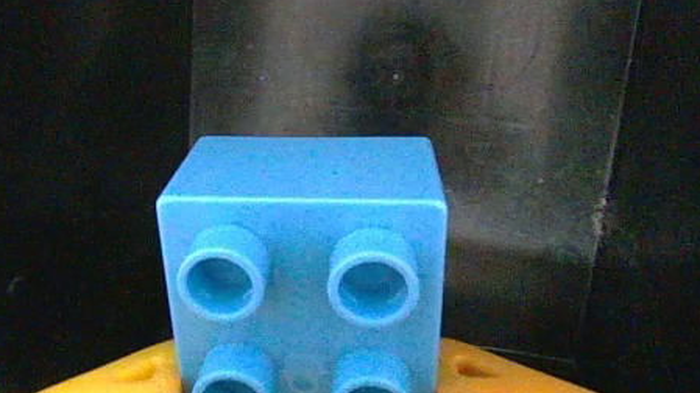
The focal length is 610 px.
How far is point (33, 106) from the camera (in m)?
0.089
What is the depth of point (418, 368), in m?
0.071
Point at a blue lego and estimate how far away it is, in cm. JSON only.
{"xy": [303, 244], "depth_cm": 6.6}
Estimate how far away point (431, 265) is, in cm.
6.6
